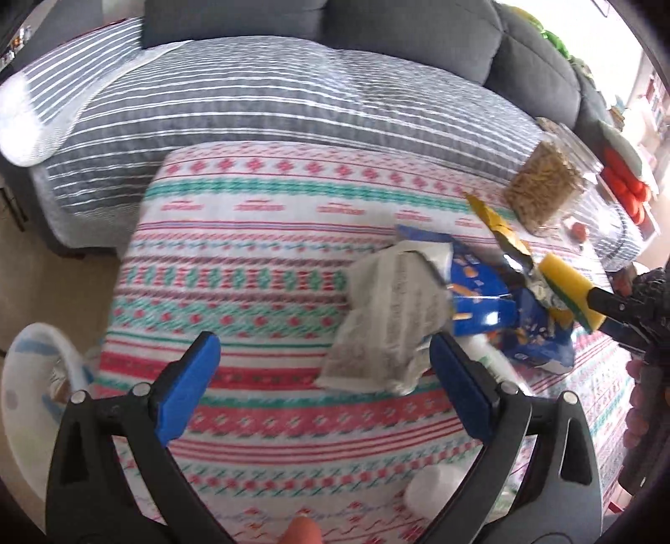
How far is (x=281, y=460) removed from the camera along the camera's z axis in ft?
0.37

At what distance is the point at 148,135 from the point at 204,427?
0.32m

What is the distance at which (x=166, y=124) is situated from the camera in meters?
0.23

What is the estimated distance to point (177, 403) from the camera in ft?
0.22

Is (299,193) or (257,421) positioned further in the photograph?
(299,193)

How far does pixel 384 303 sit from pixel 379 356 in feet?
0.10

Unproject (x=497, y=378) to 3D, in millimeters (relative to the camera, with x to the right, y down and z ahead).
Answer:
(110, 73, 124)

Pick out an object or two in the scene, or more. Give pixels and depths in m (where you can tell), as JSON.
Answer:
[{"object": "patterned tablecloth", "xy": [251, 268], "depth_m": 0.178}, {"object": "yellow sponge", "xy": [570, 293]}, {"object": "crumpled grey-white wrapper", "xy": [390, 318], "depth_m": 0.137}, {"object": "striped cover", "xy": [260, 92], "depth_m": 0.245}, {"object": "white bag-lined bin", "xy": [38, 385]}]

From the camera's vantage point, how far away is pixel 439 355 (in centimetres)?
9.8

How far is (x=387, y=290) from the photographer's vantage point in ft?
0.48

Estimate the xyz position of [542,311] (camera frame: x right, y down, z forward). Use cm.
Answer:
(19.7, 4.4, 16.7)

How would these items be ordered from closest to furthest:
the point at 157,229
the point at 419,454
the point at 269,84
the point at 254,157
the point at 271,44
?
the point at 419,454 → the point at 157,229 → the point at 254,157 → the point at 269,84 → the point at 271,44

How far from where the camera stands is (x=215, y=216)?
0.646ft

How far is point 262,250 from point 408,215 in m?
0.14

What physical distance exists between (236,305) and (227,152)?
0.517 ft

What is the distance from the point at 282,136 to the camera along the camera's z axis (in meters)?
0.26

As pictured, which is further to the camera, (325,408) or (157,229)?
(157,229)

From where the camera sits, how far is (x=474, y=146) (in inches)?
11.62
